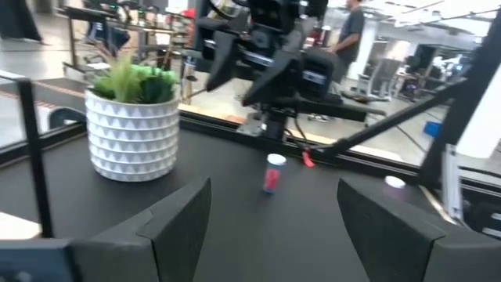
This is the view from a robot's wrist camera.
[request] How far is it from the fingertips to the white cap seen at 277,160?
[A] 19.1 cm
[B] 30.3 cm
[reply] B
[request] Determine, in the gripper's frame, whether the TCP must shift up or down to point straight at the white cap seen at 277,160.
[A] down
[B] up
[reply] A
